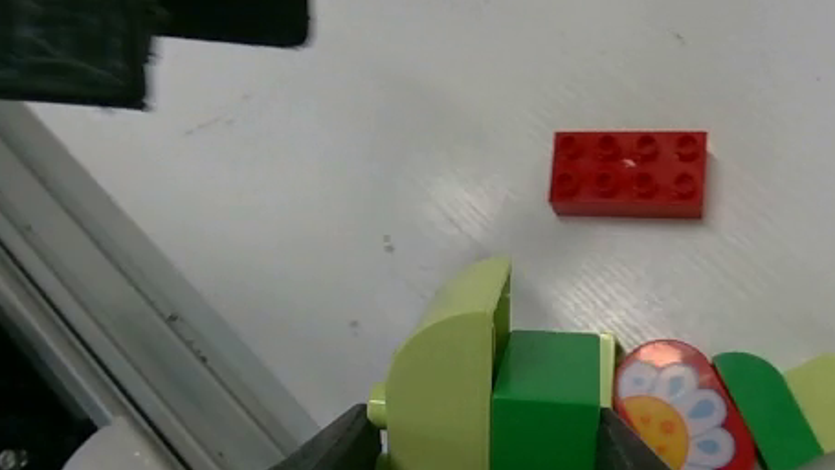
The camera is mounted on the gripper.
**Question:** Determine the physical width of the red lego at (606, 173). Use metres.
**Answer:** approximately 0.034 metres

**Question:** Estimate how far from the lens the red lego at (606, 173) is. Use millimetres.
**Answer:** approximately 293 millimetres

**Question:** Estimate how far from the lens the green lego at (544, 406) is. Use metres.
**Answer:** approximately 0.127 metres

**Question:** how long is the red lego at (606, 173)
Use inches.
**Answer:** approximately 2.4 inches

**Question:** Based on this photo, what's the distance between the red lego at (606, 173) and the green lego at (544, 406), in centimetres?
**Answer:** approximately 18.6 centimetres

